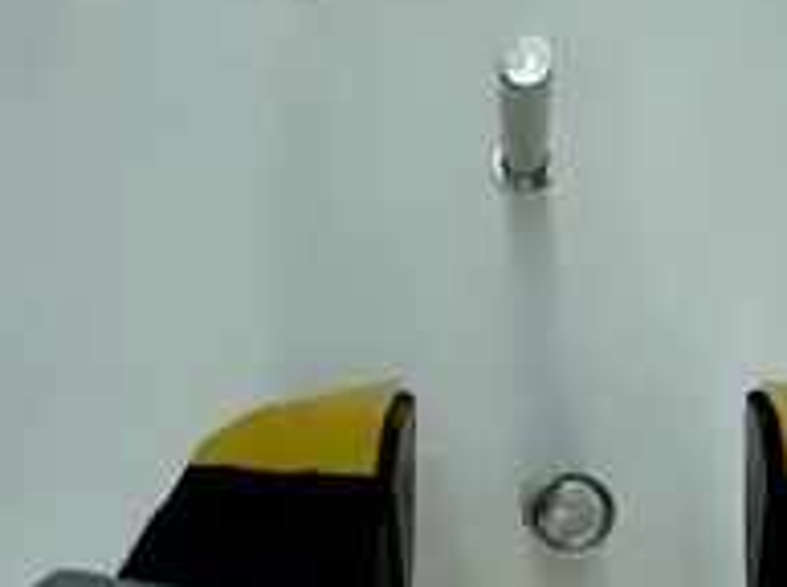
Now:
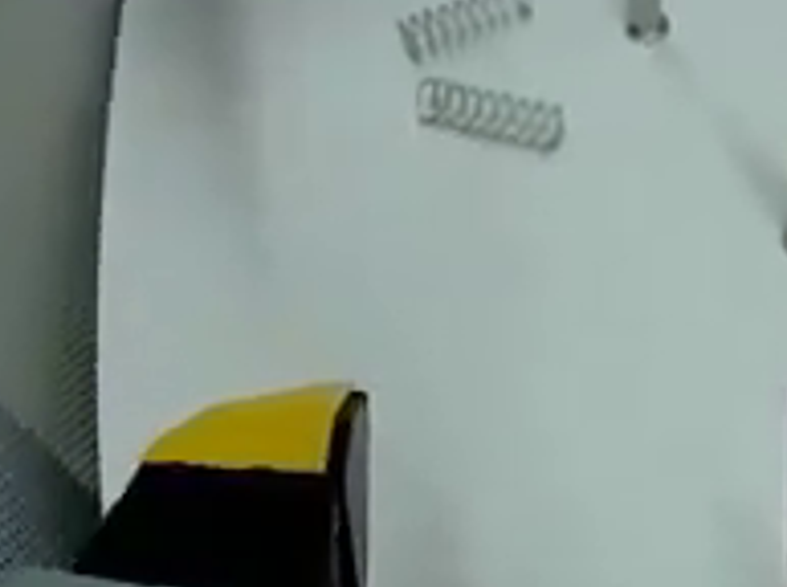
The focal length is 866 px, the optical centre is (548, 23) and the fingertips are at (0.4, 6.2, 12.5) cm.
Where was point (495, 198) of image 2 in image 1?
[235, 12]
